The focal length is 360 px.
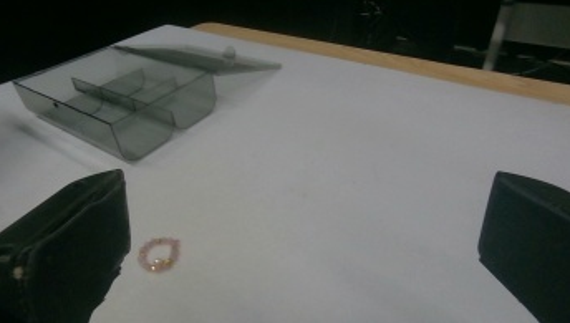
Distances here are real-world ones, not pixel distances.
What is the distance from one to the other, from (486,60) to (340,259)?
1.577 meters

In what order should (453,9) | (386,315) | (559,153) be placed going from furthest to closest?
(453,9) → (559,153) → (386,315)

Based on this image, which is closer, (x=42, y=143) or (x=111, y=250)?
(x=111, y=250)

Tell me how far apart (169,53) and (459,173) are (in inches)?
16.89

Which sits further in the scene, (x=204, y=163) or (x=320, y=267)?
(x=204, y=163)

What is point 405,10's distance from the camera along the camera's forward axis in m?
1.668

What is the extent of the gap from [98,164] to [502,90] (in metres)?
0.433

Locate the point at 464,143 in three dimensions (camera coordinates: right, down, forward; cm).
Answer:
(15.5, -1.6, 31.9)

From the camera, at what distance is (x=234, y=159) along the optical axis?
0.315 metres

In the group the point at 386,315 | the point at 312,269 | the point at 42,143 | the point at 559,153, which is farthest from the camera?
the point at 42,143

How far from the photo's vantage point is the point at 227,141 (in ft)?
1.108

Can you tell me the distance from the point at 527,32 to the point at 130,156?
5.269ft

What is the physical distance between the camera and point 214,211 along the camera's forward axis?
264 mm

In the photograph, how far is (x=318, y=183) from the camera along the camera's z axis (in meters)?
0.285

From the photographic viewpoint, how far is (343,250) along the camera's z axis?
0.758ft

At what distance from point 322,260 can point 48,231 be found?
0.608 feet

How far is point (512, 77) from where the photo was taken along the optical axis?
0.453 m

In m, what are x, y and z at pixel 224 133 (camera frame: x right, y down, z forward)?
(-0.059, -0.027, 0.350)

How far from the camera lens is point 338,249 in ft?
0.764

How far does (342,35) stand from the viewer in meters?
1.631

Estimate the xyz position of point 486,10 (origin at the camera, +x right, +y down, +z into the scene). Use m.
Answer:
(0.778, -0.584, 1.432)

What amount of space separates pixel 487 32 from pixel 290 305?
5.275 ft

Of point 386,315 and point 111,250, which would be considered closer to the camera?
point 111,250
